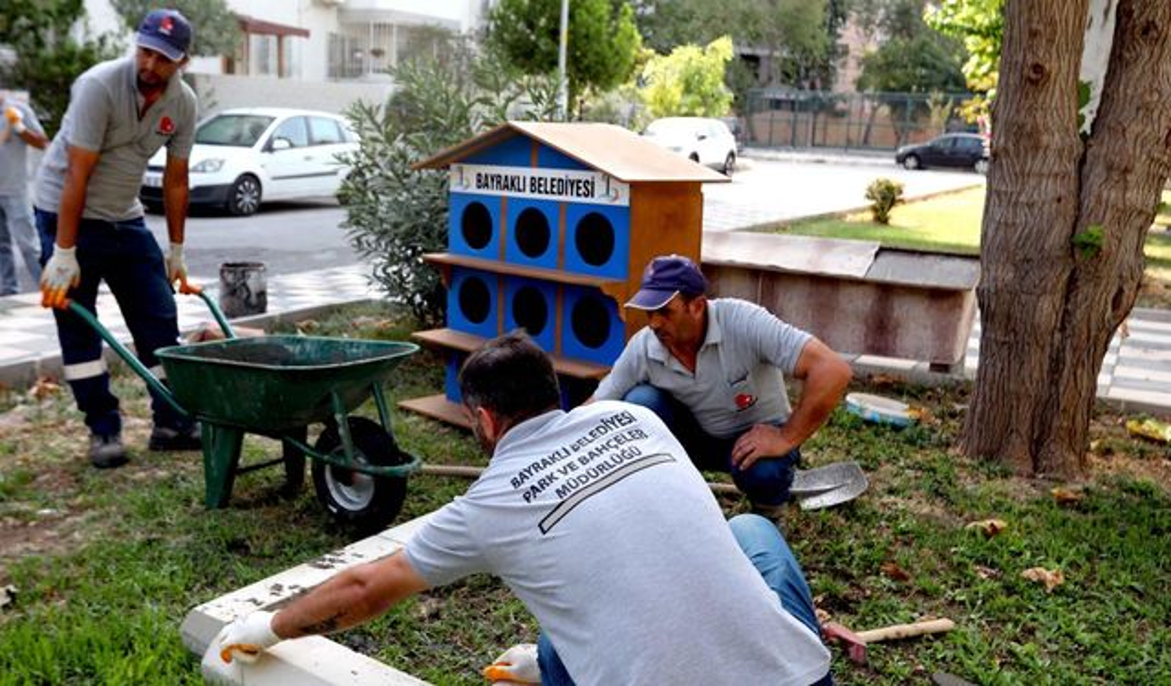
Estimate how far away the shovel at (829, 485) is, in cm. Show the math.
Edges: (791, 493), (868, 477)
Real size ≈ 33.0 cm
Size in pixels = √((868 - 791)² + (493 - 477)²) = 79 px
Focal length ≈ 1130 px
Distance from the camera = focal length × real size / size in pixels = 1130 × 33.0 / 79 = 472.0 cm
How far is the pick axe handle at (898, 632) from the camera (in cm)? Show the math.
Edges: (859, 638), (954, 623)
Real size ≈ 30.6 cm
Size in pixels = √((954 - 859)² + (638 - 623)²) = 96 px
Distance from the camera = focal length × real size / size in pixels = 1130 × 30.6 / 96 = 360.2 cm
